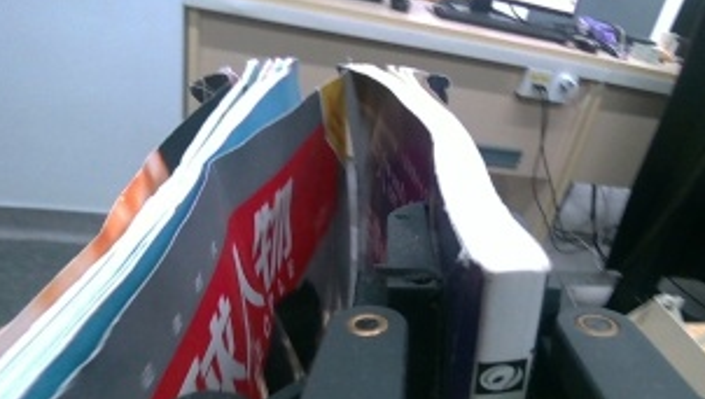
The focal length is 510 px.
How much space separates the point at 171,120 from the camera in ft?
4.711

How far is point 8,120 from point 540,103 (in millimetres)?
1501

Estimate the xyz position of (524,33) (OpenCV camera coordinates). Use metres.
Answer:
(0.550, -0.530, 1.589)

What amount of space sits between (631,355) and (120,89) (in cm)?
150.4

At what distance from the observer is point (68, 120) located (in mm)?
1415

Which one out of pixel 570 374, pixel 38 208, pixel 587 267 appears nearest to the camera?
pixel 570 374

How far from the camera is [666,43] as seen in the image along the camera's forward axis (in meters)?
1.997

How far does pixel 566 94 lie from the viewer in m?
1.532

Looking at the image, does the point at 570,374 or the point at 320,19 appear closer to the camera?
the point at 570,374

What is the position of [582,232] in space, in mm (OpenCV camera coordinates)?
(971, 138, 2053)

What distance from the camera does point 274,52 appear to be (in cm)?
138.6

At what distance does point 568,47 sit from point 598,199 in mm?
853

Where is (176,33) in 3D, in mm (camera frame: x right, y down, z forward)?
(-443, -420, 1334)

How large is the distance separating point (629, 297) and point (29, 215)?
1835 mm

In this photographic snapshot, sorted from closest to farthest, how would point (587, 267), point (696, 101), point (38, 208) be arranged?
point (696, 101) → point (38, 208) → point (587, 267)

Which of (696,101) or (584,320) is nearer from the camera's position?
(584,320)

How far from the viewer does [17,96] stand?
137.5 centimetres

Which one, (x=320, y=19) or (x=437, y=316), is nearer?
(x=437, y=316)

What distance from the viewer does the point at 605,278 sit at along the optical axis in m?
1.761

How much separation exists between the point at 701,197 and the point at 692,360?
1.354 meters

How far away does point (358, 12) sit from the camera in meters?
1.393

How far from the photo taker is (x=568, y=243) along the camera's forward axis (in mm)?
1993

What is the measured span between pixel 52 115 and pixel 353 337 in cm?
157.2
